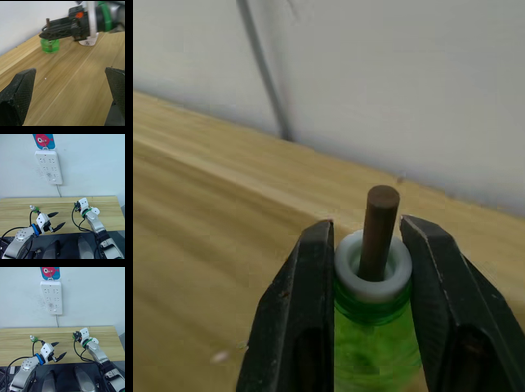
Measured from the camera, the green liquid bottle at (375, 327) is 3 inches away.
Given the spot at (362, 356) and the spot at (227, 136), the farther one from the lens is the spot at (227, 136).
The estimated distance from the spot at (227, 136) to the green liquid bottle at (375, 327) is 8 inches.
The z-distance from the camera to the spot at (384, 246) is 3 inches.
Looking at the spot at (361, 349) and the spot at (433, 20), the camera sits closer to the spot at (361, 349).
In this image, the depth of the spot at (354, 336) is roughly 3 inches.
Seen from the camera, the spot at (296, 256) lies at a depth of 3 inches.
